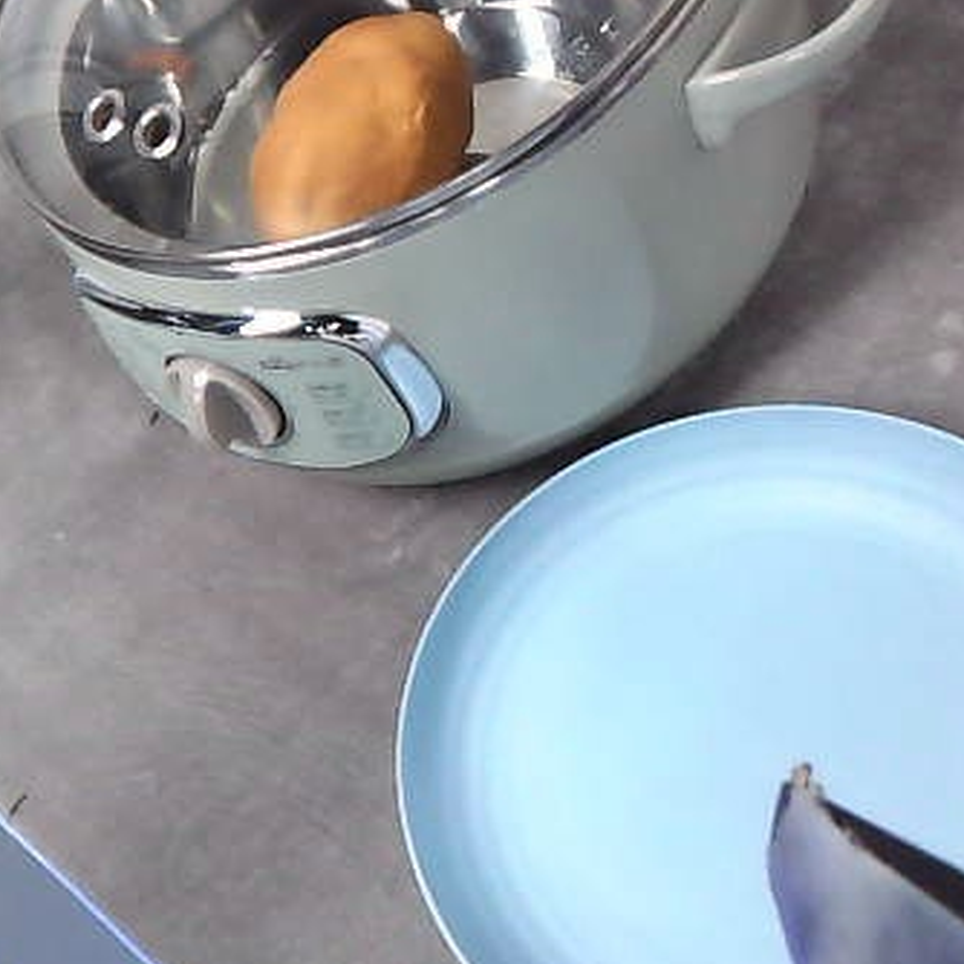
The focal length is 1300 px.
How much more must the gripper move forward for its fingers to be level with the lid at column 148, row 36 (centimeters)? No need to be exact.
37 cm

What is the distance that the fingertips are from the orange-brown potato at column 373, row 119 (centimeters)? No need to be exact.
31 cm

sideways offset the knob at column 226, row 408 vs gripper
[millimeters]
left by 28 mm

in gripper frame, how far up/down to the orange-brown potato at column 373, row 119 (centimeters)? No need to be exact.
up by 6 cm

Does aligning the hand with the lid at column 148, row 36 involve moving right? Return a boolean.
false

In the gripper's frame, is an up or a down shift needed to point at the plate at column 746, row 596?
down

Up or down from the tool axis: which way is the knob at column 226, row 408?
down

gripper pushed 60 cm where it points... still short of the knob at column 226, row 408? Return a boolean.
false

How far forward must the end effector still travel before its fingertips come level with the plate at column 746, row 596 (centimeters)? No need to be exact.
24 cm

